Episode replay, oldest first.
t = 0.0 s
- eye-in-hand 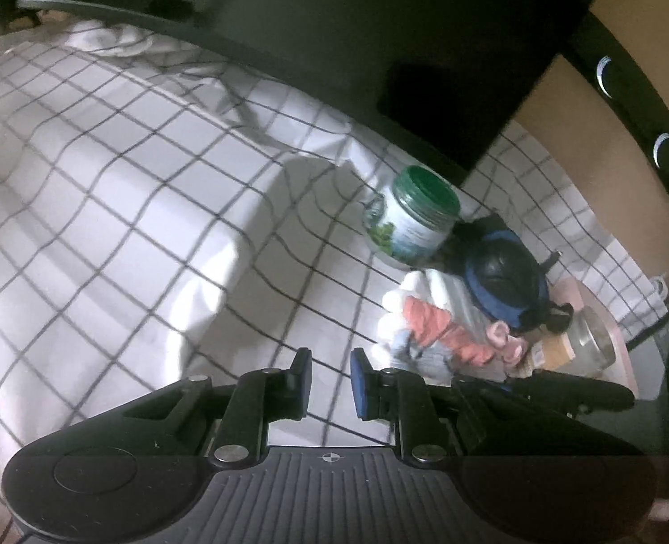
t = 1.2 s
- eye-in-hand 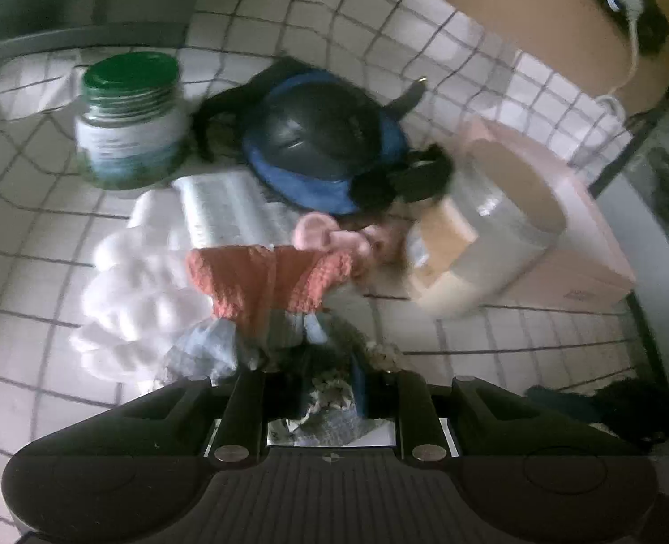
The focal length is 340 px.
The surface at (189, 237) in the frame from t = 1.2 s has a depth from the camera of 18.2 centimeters.
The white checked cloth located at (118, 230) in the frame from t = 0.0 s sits 19.8 centimeters from the camera.
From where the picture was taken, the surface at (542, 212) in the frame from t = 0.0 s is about 43.2 centimeters away.
